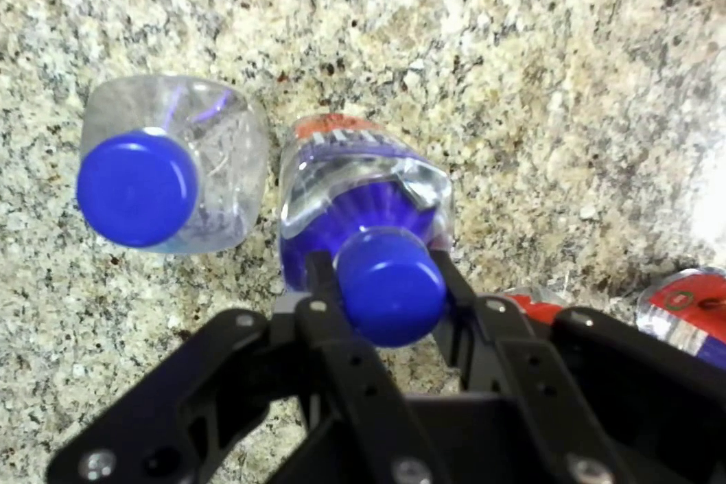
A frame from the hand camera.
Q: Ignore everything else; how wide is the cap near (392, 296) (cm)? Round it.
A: About 3 centimetres
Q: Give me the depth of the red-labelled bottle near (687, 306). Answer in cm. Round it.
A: About 30 centimetres
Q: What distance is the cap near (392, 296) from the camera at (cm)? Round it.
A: About 13 centimetres
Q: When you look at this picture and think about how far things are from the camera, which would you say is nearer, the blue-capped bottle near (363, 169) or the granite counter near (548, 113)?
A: The blue-capped bottle
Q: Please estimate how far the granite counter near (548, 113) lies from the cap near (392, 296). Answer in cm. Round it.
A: About 23 centimetres
